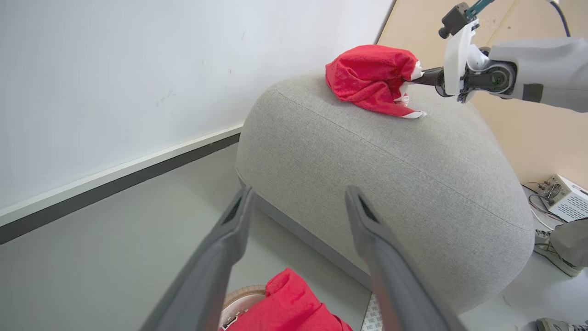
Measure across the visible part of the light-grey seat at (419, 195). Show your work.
Physical span ~ 52.0 cm
Opposite edges: (271, 87), (520, 270)
Apparent span = sqrt((520 - 271)**2 + (270 - 87)**2) = 309 px
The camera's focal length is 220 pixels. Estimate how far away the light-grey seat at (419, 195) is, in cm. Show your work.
Distance = focal length * physical span / apparent span = 220 * 52.0 / 309 = 37.0 cm
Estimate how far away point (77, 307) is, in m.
0.340
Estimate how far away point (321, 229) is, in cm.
45.0
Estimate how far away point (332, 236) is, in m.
0.442
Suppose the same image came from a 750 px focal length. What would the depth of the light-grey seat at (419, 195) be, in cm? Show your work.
Distance = focal length * physical span / apparent span = 750 * 52.0 / 309 = 126.2 cm
